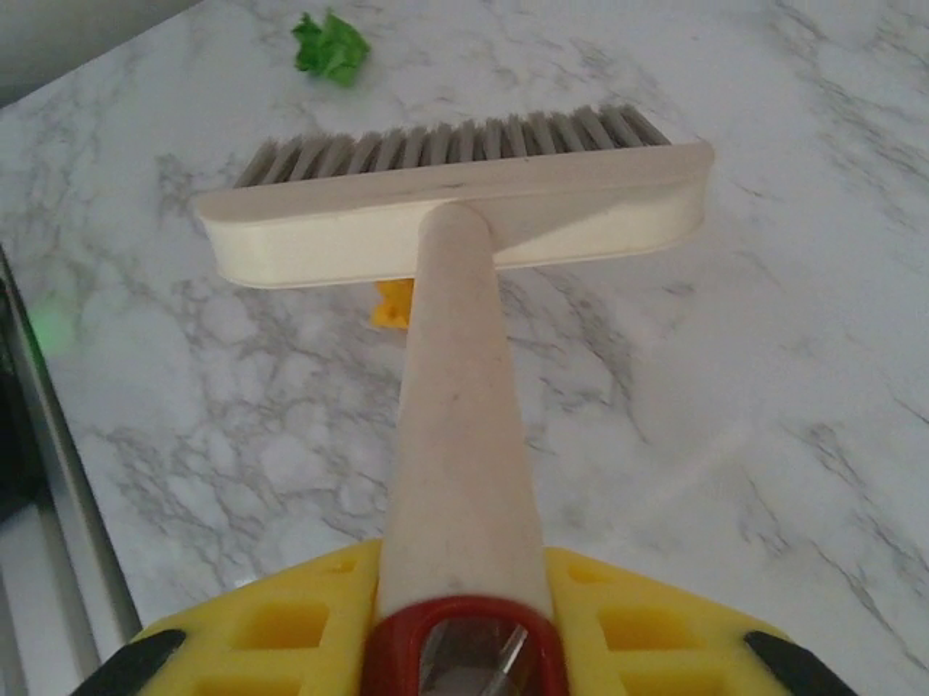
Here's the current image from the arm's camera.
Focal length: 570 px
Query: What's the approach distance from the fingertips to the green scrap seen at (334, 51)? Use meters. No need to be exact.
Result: Close to 0.35 m.
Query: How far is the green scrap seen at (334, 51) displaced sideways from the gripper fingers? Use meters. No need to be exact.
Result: 0.09 m left, approximately.
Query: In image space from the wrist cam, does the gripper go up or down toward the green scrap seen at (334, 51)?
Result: Needs to go up.
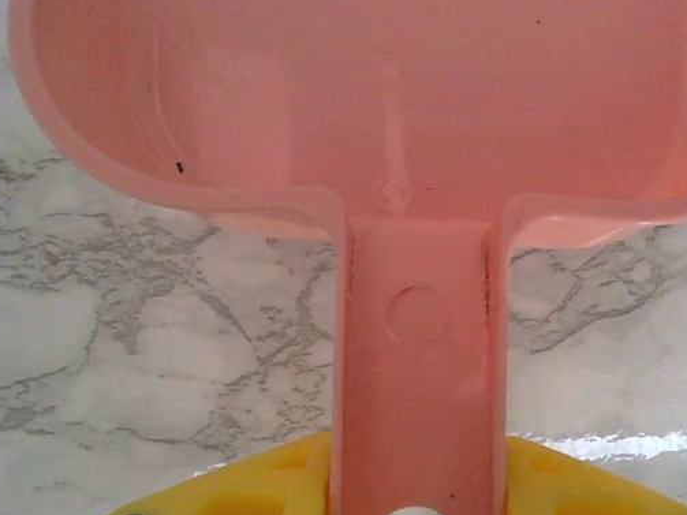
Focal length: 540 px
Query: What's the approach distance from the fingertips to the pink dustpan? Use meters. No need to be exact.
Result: Close to 0.06 m.
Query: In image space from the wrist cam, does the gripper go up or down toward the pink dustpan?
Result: Needs to go up.
